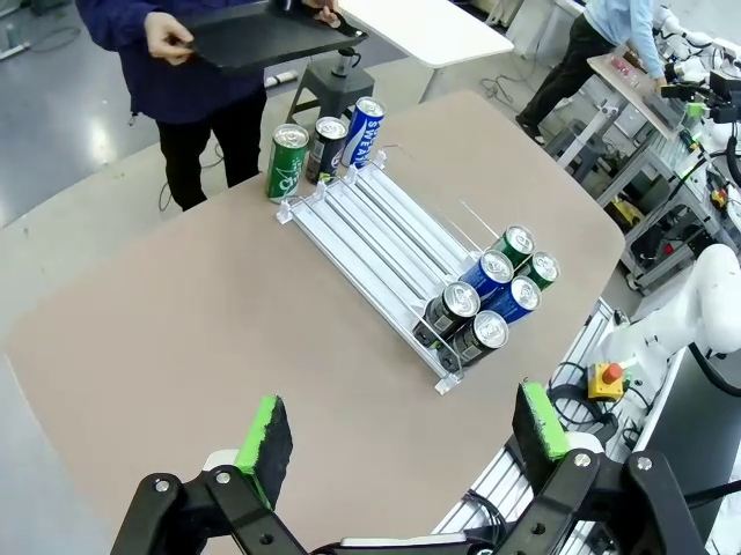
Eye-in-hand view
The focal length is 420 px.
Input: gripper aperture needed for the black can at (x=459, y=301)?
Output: 0.050 m
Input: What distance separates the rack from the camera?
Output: 0.692 m
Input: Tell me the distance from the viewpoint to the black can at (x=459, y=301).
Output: 0.531 m
